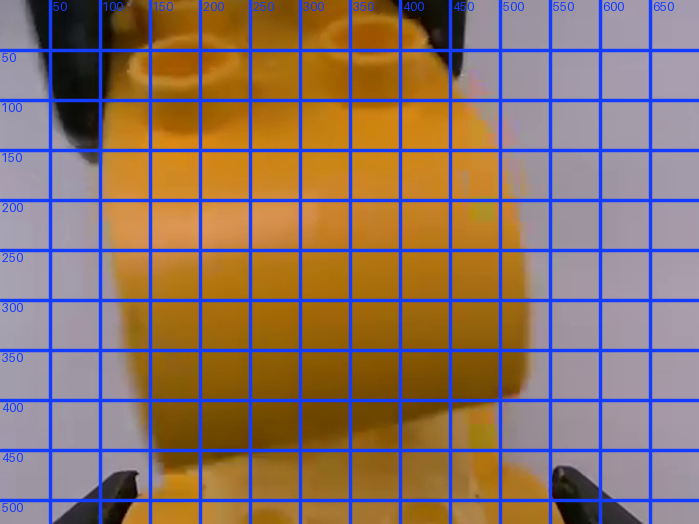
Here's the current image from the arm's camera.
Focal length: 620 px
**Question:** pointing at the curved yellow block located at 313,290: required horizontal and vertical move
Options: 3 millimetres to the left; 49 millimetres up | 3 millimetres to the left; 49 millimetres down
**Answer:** 3 millimetres to the left; 49 millimetres up

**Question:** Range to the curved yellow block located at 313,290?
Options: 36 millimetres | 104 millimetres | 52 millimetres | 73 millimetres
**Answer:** 52 millimetres

